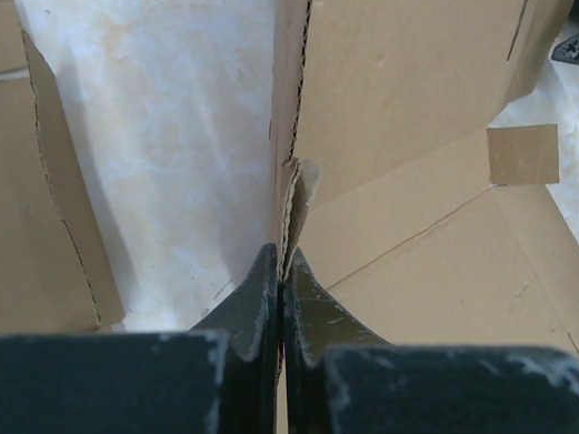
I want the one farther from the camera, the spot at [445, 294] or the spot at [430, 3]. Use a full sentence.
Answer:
Between the spot at [445, 294] and the spot at [430, 3], the object deeper in the scene is the spot at [445, 294].
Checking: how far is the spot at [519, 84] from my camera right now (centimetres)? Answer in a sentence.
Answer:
The distance from the camera to the spot at [519, 84] comes out to 38.5 centimetres.
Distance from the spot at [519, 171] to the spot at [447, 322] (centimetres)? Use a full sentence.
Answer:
Measured in 3D, the distance from the spot at [447, 322] to the spot at [519, 171] is 14.6 centimetres.
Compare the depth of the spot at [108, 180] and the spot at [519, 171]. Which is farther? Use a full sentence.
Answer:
Between the spot at [108, 180] and the spot at [519, 171], the one lying at greater depth is the spot at [519, 171].
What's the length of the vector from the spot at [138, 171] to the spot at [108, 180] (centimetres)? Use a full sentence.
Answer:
Going straight from the spot at [138, 171] to the spot at [108, 180] covers 2.1 centimetres.
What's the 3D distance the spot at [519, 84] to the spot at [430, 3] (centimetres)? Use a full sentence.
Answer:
The spot at [519, 84] and the spot at [430, 3] sit about 17.3 centimetres from each other.
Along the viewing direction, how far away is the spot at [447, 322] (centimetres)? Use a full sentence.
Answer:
Along the camera's viewing axis, the spot at [447, 322] is 34.6 centimetres out.
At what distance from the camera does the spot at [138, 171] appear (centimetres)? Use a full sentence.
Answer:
Along the camera's viewing axis, the spot at [138, 171] is 30.7 centimetres out.
